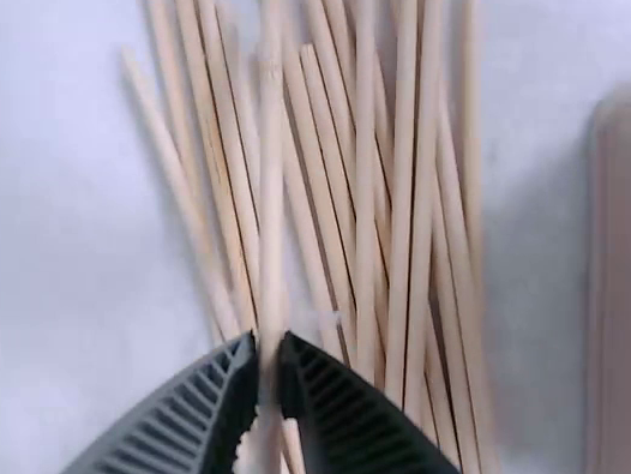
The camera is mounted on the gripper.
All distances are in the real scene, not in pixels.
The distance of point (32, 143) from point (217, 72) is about 0.067 metres.
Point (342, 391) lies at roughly 0.110 metres from the camera.
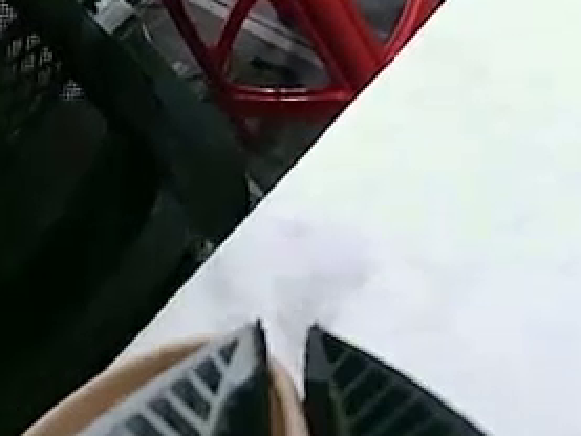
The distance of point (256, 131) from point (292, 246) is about 1.083 metres.
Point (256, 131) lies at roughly 1.518 metres from the camera.
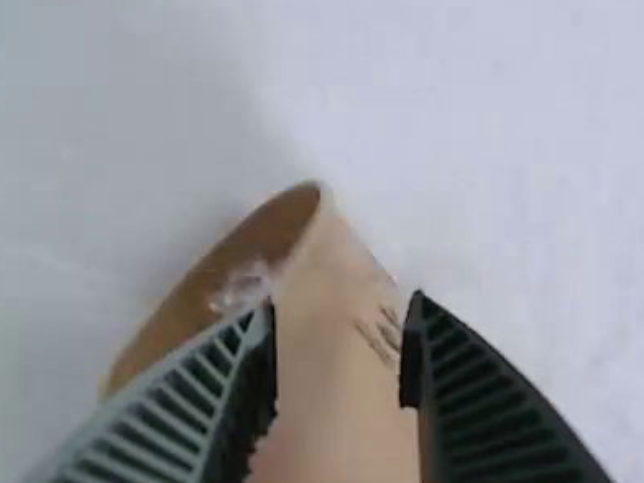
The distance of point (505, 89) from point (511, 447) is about 0.131 metres.
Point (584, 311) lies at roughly 0.211 metres from the camera.
